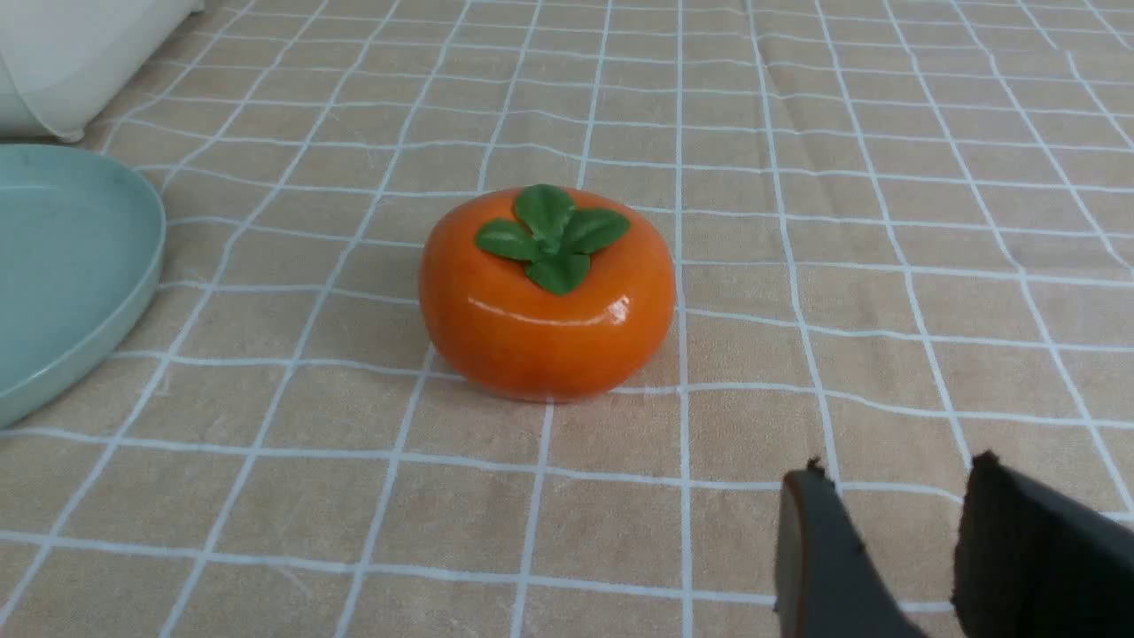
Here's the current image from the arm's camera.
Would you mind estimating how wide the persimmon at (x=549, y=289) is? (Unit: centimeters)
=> 8.5 cm
